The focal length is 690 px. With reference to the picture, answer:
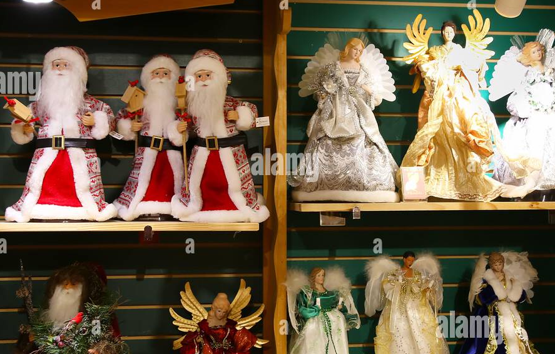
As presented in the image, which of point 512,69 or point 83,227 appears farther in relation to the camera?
point 512,69

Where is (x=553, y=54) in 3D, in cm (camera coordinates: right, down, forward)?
(110, -49, 273)

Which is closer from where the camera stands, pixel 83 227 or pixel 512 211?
pixel 83 227

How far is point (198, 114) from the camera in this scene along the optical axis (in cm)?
253

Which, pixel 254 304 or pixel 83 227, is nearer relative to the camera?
pixel 83 227

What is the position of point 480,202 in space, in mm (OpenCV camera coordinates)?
(755, 94, 2536)

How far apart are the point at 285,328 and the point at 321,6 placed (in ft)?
4.24

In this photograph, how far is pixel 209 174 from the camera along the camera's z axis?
2.50 meters

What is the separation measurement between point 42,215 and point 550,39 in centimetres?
205

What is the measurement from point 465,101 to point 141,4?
4.09 ft

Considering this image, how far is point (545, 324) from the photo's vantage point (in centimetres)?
289

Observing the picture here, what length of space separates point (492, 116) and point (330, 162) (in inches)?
26.9

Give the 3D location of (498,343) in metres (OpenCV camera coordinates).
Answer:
(0.86, 0.65, 2.63)

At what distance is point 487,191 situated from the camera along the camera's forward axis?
2550mm

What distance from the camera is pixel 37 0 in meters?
2.07

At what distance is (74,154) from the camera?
2.47 meters

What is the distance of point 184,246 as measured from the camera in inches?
108

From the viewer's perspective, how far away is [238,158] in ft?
8.36

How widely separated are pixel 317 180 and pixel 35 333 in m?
1.14

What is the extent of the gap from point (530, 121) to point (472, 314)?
0.81 metres

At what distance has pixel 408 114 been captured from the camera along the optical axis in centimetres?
284
